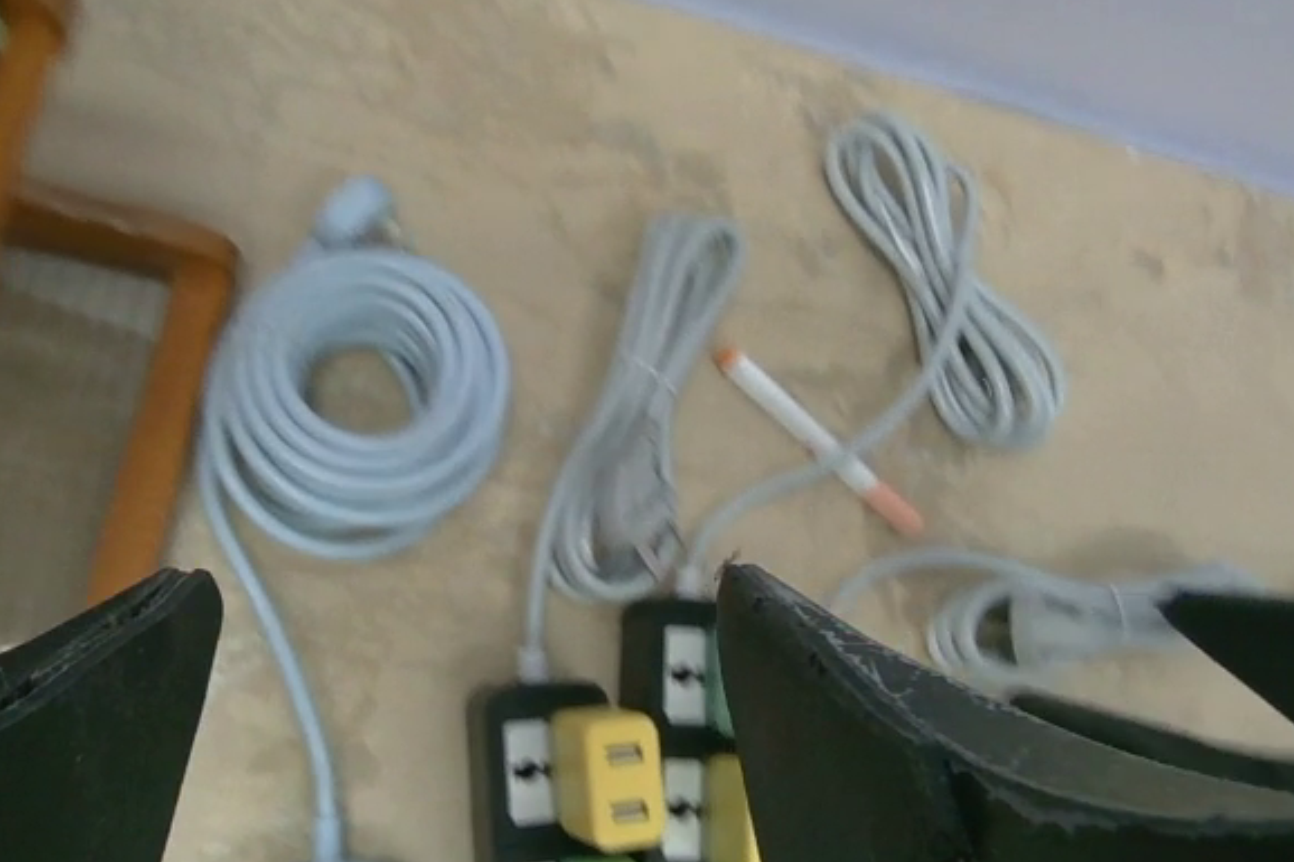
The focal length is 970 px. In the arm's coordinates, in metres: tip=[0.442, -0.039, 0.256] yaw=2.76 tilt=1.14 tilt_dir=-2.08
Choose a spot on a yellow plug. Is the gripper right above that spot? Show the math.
Yellow plug: pixel (607, 764)
Spot straight below the gripper: (325, 665)
Error right in the picture: about 0.087 m
Error up in the picture: about -0.033 m
Picture right, in the arm's axes = (cos(yaw), sin(yaw)) = (cos(2.76), sin(2.76)) = (-0.928, 0.372)
Picture up, in the arm's axes = (-sin(yaw), cos(yaw)) = (-0.372, -0.928)
Move = error right * picture right + error up * picture up = 0.087 * (-0.928, 0.372) + (-0.033) * (-0.372, -0.928) = (-0.068, 0.063) m
Target = tip + move = (0.442, -0.039) + (-0.068, 0.063) = (0.374, 0.024) m
Length of the move = sqrt((-0.068)^2 + 0.063^2) = 0.093 m
Lined up (within 0.02 m)? 0.093 >= 0.02, so no
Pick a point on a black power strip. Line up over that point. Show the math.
Black power strip: pixel (668, 628)
Spot straight below the gripper: (325, 665)
Error right in the picture: about 0.129 m
Error up in the picture: about 0.015 m
Picture right, in the arm's axes = (cos(yaw), sin(yaw)) = (cos(2.76), sin(2.76)) = (-0.928, 0.372)
Picture up, in the arm's axes = (-sin(yaw), cos(yaw)) = (-0.372, -0.928)
Move = error right * picture right + error up * picture up = 0.129 * (-0.928, 0.372) + 0.015 * (-0.372, -0.928) = (-0.125, 0.034) m
Target = tip + move = (0.442, -0.039) + (-0.125, 0.034) = (0.317, -0.005) m
Length of the move = sqrt((-0.125)^2 + 0.034^2) = 0.130 m
Lined up to begin with (within 0.02 m)? 0.130 >= 0.02, so no
